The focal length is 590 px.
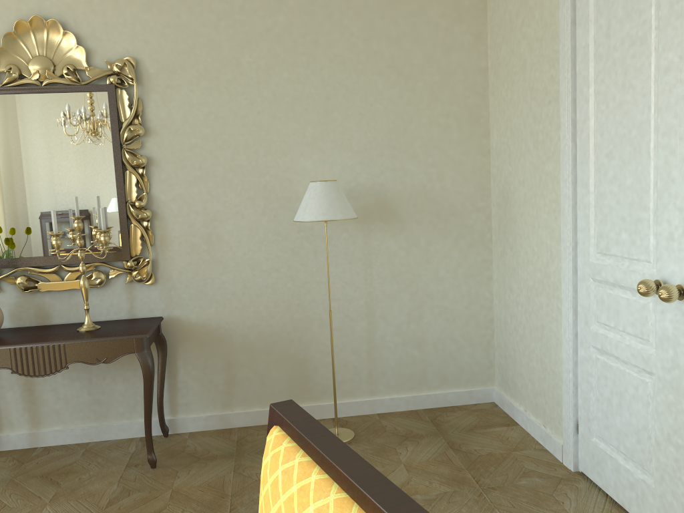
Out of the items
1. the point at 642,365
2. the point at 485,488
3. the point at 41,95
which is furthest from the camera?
the point at 41,95

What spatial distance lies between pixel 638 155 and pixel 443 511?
1.77 meters

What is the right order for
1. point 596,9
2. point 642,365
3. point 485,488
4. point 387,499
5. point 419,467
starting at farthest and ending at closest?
point 419,467 > point 485,488 > point 596,9 > point 642,365 > point 387,499

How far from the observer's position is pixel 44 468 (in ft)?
11.1

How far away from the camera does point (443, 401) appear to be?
400cm

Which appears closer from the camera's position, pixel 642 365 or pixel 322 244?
pixel 642 365

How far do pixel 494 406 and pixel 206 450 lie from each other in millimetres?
1888

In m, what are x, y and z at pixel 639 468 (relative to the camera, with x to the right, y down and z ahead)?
(1.27, 0.90, 2.53)

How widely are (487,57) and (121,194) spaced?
245 cm

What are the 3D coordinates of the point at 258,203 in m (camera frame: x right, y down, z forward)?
(-0.52, -0.33, 3.72)

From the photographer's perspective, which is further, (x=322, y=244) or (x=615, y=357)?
(x=322, y=244)

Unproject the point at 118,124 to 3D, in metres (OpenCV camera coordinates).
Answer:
(-1.33, -0.78, 3.51)

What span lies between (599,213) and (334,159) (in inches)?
65.8

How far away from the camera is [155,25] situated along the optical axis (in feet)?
11.6

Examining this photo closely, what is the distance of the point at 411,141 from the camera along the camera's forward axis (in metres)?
3.81

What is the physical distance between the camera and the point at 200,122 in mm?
3624

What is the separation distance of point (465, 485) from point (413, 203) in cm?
174

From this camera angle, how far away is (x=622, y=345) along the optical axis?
2.58 meters

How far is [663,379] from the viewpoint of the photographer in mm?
2319

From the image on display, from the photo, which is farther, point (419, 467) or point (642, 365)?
point (419, 467)

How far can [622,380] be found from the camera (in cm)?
260

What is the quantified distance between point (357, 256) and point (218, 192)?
0.97 m

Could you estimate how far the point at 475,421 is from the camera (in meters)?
3.74
